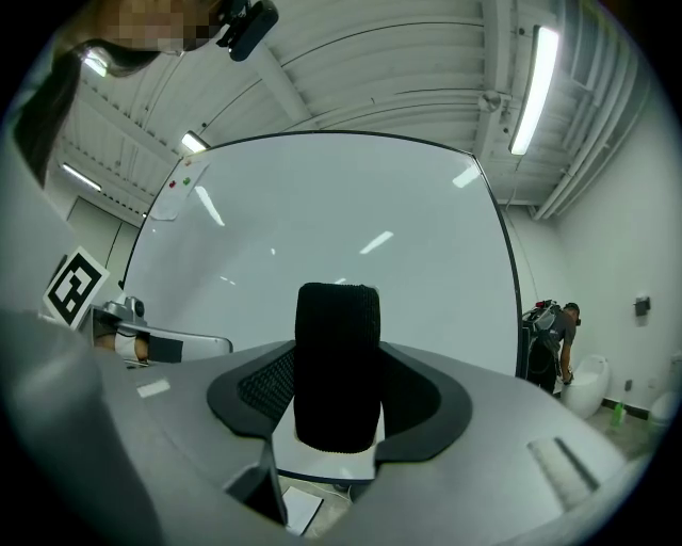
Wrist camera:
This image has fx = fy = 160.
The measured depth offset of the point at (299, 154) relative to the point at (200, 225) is 6 cm.
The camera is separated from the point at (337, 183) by 33 cm.
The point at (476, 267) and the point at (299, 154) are 50 cm apart.
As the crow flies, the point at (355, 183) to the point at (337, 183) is 4 cm.
